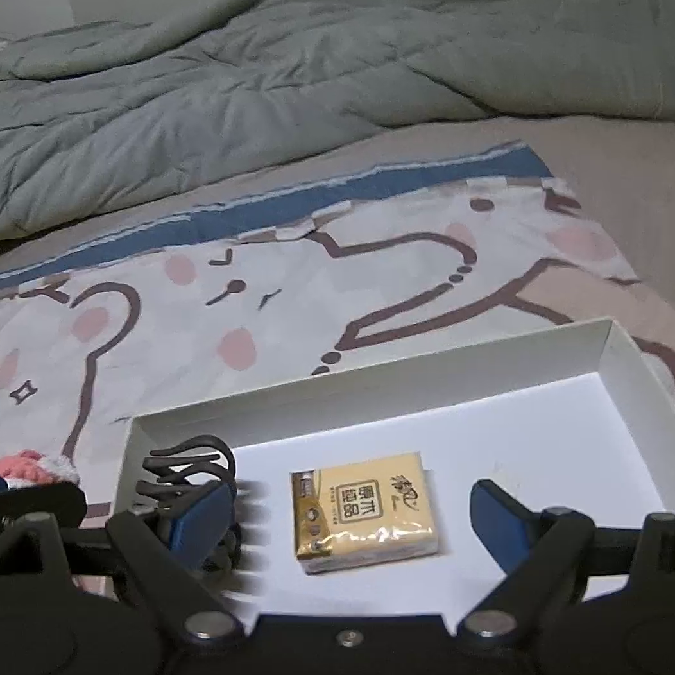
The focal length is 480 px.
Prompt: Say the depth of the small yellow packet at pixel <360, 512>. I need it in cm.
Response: It's about 24.0 centimeters away.

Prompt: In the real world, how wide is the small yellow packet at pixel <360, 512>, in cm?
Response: That'd be about 7.1 centimeters.

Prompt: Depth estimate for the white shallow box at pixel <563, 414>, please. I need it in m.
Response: The camera is 0.288 meters from the white shallow box at pixel <563, 414>.

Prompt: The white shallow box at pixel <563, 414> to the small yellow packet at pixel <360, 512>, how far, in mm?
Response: I'd say 147 millimeters.

